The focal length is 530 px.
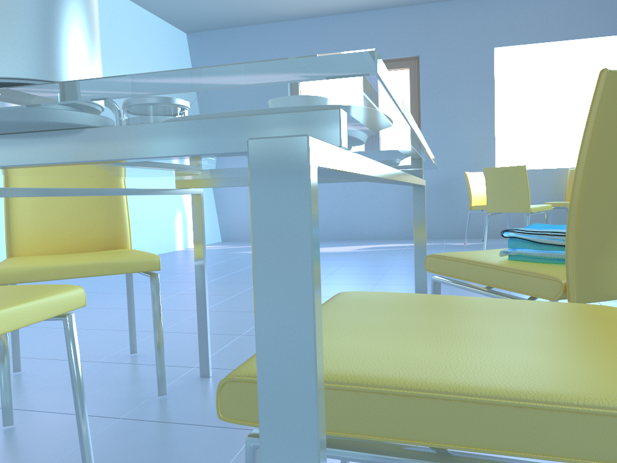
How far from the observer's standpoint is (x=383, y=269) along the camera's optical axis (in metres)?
3.68

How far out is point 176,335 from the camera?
2.07m

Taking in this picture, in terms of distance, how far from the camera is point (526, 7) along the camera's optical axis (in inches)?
213

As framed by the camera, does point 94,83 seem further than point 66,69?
No

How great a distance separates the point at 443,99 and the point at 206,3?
104 inches

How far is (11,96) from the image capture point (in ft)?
0.97

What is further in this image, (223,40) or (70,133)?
(223,40)

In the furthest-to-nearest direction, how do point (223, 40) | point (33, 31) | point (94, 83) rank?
point (223, 40) → point (33, 31) → point (94, 83)

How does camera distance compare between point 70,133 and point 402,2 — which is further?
point 402,2

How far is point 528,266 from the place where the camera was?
1.01 m

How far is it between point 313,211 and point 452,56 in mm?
5861

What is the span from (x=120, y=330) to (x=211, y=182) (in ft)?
3.47

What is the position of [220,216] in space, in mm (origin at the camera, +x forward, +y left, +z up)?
(6442, 1057, 185)

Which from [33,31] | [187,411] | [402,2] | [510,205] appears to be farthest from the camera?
[402,2]

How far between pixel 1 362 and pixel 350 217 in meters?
4.94

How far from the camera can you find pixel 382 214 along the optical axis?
5937 millimetres

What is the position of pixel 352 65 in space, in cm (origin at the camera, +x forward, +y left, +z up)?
(25, -2, 8)

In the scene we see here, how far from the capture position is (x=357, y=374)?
0.42 m

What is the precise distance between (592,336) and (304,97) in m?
0.42

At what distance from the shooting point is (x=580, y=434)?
1.21 ft

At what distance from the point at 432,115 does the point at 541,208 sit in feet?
6.14

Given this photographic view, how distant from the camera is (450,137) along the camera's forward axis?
18.7 feet

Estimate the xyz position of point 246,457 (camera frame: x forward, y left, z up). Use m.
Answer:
(0.44, 0.05, -0.19)
